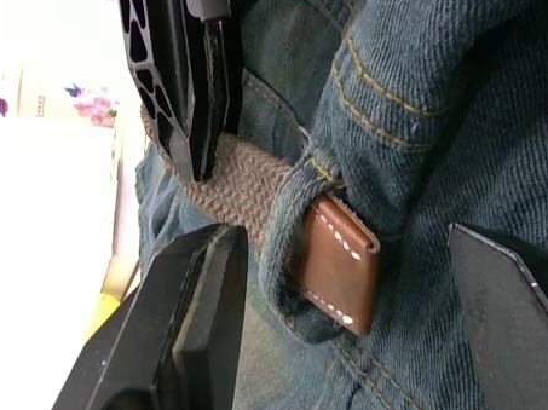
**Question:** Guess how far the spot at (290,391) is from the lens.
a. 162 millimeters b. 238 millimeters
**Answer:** a

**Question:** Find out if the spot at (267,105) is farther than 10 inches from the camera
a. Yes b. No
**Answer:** b

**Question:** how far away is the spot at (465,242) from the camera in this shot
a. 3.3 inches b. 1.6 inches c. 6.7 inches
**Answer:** a

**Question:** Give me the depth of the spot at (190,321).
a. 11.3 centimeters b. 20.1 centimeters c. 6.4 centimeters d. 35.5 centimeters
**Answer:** c

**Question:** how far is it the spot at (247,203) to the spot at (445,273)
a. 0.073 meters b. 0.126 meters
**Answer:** a

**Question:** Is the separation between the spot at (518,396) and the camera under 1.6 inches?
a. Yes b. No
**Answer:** b

